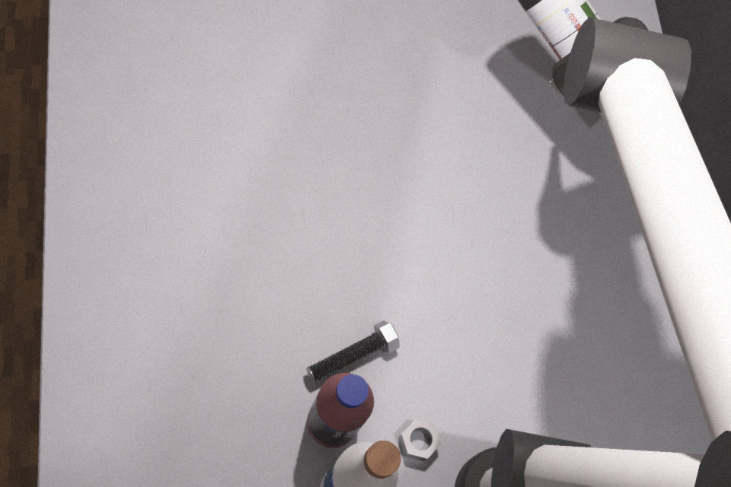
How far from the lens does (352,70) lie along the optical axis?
4.085 feet

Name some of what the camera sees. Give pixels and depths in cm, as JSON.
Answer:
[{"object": "bolt", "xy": [356, 351], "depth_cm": 109.0}, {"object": "nut", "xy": [430, 435], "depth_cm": 107.5}]

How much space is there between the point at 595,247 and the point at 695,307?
63.0cm

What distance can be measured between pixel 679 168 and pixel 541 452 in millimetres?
325

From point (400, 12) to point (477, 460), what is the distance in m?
0.588

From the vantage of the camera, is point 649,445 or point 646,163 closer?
point 646,163

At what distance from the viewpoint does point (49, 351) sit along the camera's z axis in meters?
1.060

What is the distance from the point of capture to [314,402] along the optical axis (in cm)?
100.5

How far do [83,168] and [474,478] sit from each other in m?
0.563

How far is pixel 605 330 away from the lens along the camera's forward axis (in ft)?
3.836

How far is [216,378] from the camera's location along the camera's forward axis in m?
1.077

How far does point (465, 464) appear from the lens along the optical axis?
1.066m

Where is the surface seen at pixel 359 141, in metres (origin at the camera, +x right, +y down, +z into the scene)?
(-0.008, -0.126, 1.210)

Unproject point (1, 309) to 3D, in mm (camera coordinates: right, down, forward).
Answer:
(-738, 133, 1997)

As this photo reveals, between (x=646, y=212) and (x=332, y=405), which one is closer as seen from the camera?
(x=646, y=212)

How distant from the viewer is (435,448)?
3.497 feet

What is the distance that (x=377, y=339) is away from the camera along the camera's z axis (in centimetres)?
109.7
